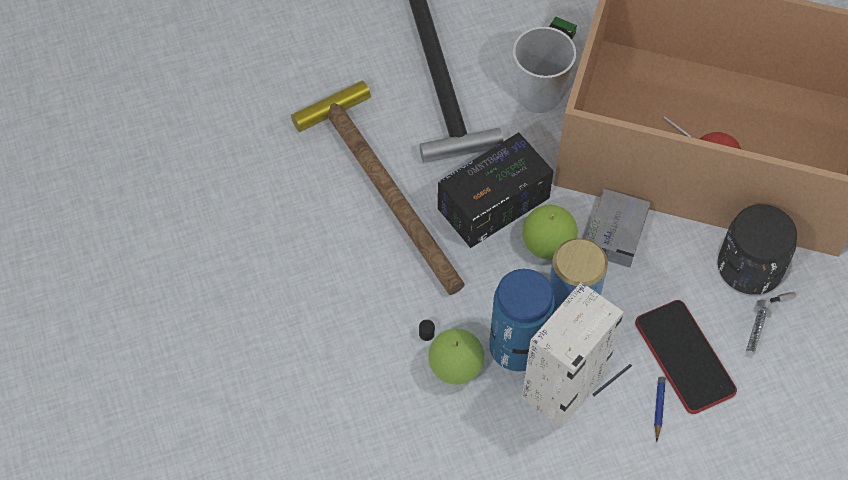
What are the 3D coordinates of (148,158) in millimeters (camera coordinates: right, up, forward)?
(-371, 110, 1943)

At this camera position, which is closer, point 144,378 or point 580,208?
point 144,378

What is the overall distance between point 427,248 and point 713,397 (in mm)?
402

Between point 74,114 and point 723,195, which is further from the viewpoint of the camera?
point 74,114

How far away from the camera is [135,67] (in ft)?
6.619

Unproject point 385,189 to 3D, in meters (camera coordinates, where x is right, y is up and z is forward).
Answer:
(-0.050, 0.066, 1.893)

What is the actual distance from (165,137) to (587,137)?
0.576 meters

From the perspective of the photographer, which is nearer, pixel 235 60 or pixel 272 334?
pixel 272 334

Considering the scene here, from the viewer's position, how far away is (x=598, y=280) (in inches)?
67.70

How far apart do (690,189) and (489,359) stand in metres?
0.337

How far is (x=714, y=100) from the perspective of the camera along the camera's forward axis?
198.9 cm

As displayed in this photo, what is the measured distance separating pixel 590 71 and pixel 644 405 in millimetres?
460

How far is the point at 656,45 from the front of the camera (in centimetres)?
201.4

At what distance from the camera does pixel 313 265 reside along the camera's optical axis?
6.114 ft

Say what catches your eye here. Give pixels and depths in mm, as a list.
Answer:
- hammer (447, 98): 1962 mm
- cup (542, 60): 1976 mm

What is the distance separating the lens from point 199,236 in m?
1.884

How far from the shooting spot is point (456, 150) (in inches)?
75.85

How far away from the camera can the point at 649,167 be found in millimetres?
1823
